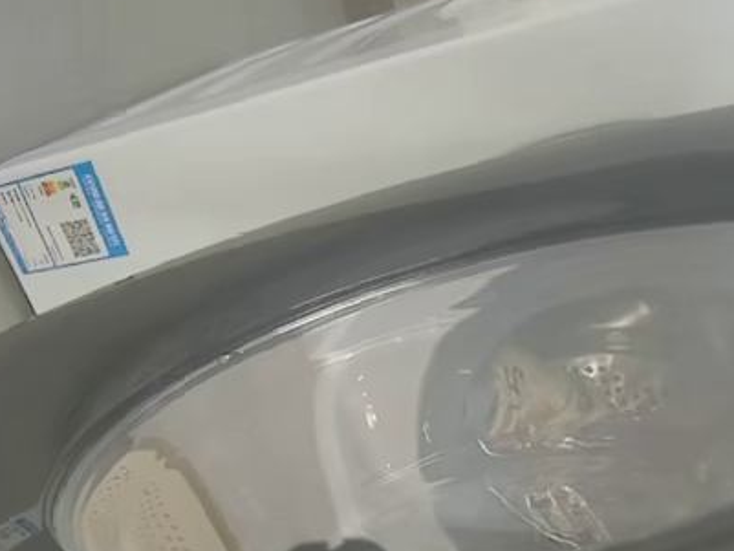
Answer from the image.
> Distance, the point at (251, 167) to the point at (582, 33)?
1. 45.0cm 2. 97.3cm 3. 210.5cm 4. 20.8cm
4. 20.8cm
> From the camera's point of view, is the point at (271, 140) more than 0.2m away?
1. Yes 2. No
1. Yes
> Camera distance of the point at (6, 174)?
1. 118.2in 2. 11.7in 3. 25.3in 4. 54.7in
3. 25.3in
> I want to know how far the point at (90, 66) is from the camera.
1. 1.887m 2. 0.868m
2. 0.868m
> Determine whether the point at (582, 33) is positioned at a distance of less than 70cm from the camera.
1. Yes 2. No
1. Yes
